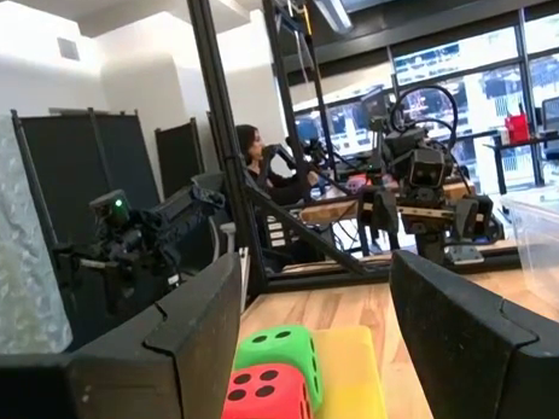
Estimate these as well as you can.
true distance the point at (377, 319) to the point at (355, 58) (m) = 4.29
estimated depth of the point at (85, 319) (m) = 3.06
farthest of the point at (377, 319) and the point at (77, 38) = point at (77, 38)
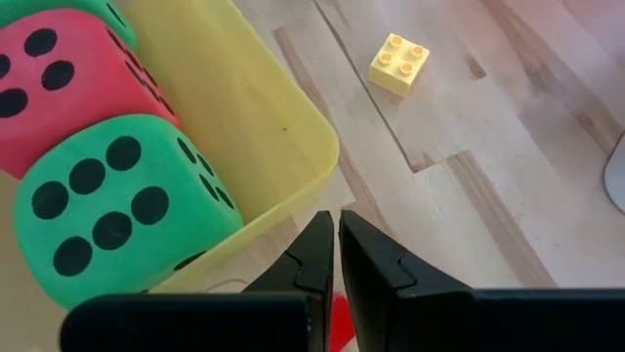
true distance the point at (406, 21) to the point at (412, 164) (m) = 0.12
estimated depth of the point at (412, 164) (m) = 0.22
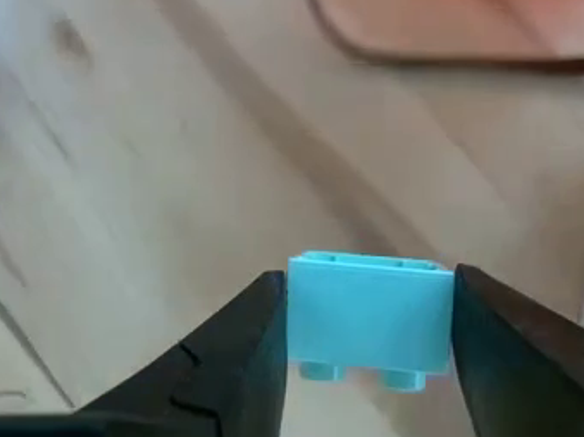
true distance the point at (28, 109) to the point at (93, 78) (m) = 0.03
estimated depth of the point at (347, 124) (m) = 0.22
